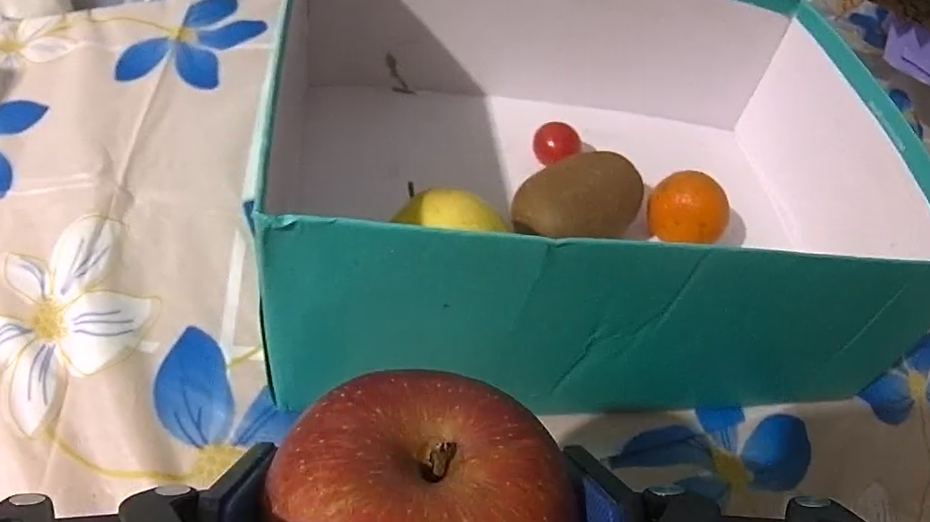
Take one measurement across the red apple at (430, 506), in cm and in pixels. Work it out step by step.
Physical span ≈ 5.3 cm
Endpoints: (262, 506), (580, 506)
Apparent span = 580 - 262 = 318 px
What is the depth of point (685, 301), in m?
0.198
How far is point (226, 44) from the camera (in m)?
0.383
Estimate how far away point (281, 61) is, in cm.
21.0
